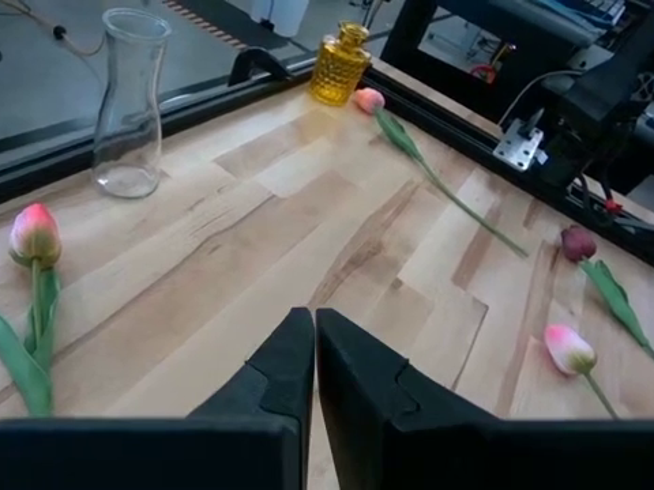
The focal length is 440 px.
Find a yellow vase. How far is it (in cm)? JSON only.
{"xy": [342, 59], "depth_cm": 58.8}
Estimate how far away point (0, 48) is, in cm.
203.4
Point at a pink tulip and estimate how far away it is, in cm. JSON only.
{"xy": [36, 245], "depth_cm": 29.4}
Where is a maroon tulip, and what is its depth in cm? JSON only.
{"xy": [578, 244], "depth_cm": 51.6}
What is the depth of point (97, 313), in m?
0.302
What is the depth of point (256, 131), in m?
0.524
